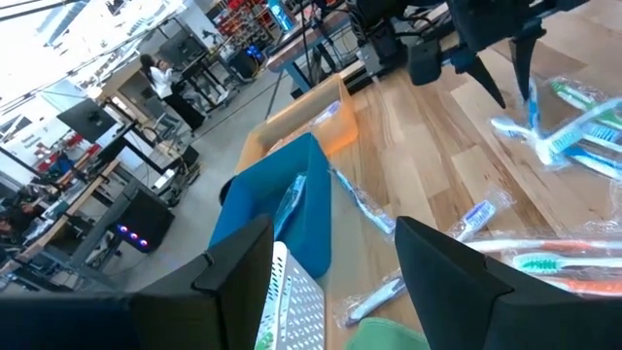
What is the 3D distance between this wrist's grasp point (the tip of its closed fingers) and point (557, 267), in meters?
0.21

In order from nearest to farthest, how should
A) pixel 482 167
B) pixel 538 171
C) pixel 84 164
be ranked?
pixel 538 171 → pixel 482 167 → pixel 84 164

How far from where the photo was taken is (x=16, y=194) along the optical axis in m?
3.13

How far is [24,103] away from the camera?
408.6 cm

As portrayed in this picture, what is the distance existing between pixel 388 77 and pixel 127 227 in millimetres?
3207

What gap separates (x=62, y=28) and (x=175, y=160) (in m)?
2.59

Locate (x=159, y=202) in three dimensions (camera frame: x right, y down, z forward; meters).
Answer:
(-1.694, 0.276, 3.468)

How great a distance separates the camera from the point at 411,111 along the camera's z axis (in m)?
0.52

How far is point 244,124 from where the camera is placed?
14.803 ft

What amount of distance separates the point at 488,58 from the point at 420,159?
0.22 m

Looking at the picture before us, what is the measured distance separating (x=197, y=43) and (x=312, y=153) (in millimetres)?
5711

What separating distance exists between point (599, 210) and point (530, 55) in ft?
0.60

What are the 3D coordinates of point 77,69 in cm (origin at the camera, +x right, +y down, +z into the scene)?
(-357.3, -164.1, 471.4)

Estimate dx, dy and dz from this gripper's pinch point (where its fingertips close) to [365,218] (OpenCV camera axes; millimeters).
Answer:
(60, 34, 304)

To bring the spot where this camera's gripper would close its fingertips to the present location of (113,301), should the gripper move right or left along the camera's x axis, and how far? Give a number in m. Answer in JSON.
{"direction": "left", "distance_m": 0.032}

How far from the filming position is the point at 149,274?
2917 mm

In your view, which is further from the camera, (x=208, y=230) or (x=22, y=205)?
(x=22, y=205)

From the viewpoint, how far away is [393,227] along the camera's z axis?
1.205ft

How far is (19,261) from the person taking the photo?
2820 mm

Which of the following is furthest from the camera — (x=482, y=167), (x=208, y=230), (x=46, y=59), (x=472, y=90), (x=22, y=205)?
(x=46, y=59)

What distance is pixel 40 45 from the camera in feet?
14.61

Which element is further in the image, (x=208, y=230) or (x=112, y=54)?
(x=112, y=54)

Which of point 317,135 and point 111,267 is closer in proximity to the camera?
point 317,135

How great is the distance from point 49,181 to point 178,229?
4.979 feet

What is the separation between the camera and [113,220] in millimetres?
3093

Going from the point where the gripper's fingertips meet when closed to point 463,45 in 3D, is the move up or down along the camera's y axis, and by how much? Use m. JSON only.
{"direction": "up", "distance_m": 0.172}

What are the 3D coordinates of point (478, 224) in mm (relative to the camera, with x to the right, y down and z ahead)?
(158, 44, 297)
